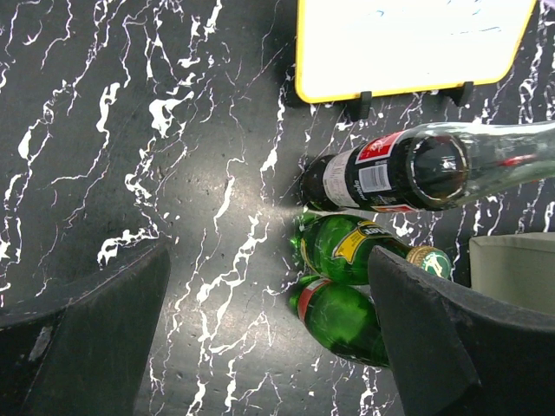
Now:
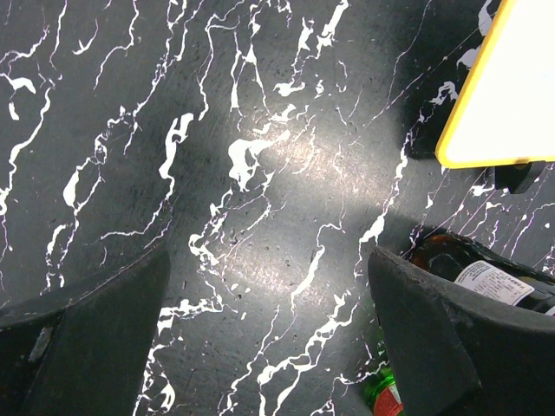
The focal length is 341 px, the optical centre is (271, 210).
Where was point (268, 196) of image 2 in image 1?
[184, 140]
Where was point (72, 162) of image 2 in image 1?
[25, 123]
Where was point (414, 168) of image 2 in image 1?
[291, 113]
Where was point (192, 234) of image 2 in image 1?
[127, 174]
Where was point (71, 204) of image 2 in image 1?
[25, 156]
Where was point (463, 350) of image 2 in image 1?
on the gripper
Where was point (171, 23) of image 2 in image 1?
[97, 22]
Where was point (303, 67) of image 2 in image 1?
[197, 47]
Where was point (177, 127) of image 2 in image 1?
[108, 93]
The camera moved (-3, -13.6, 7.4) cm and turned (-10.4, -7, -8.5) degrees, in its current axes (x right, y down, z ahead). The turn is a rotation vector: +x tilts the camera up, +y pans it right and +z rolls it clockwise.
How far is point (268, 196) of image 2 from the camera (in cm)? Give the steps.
Same point in image 1: (184, 140)
Lens distortion: small
With the camera's turn undone = (184, 140) rotated by (10.4, 7, 8.5) degrees = (240, 65)
Disparity in y = 65 - 196 = -131 px
Pixels from centre = 65 - 210 = -145 px
Depth = (focal length * move down - pixels from centre * move ahead) / disparity = (341 * (-13.6) - (-145) * 7.4) / (-131) = (-4637.6 - (-1073)) / (-131) = -3564.6 / (-131) = 27.2 cm
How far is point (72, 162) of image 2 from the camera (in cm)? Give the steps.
Same point in image 1: (25, 123)
Lens distortion: small
With the camera's turn undone = (25, 123) rotated by (10.4, 7, 8.5) degrees = (88, 29)
Disparity in y = 29 - 162 = -133 px
Pixels from centre = 29 - 210 = -181 px
Depth = (focal length * move down - pixels from centre * move ahead) / disparity = (341 * (-13.6) - (-181) * 7.4) / (-133) = (-4637.6 - (-1339.4)) / (-133) = -3298.2 / (-133) = 24.8 cm
